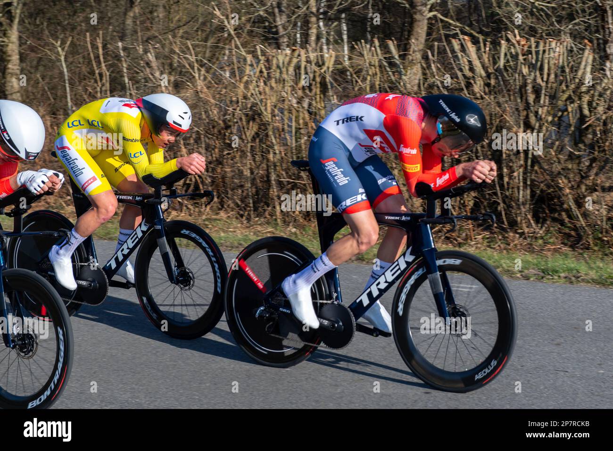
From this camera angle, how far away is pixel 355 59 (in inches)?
344

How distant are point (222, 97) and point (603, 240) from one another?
5.07 metres

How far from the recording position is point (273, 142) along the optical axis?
8914 millimetres

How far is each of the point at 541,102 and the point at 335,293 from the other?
14.6ft

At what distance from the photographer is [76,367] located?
463 centimetres

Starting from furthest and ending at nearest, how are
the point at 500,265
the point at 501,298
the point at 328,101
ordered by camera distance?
the point at 328,101
the point at 500,265
the point at 501,298

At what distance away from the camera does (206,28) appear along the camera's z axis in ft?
43.1

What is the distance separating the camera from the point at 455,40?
8180 mm

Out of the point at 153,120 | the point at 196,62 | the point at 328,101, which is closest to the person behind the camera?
the point at 153,120

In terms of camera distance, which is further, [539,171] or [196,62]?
[196,62]

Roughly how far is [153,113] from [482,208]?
15.2 feet

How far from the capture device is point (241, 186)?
30.5ft

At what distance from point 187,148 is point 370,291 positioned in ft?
18.5

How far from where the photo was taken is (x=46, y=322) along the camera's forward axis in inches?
150

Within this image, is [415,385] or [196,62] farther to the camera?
[196,62]

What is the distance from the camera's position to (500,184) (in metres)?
8.16

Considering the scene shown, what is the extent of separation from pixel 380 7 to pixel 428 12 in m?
1.96

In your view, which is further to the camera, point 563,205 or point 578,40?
point 578,40

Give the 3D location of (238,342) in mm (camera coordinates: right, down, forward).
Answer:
(-474, 815, 4805)

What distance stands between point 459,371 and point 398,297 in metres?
0.58

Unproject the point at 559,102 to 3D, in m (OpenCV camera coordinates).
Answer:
(2.84, -1.39, 7.78)

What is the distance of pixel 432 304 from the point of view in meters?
4.21

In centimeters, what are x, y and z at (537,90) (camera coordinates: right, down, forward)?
(262, -153, 784)
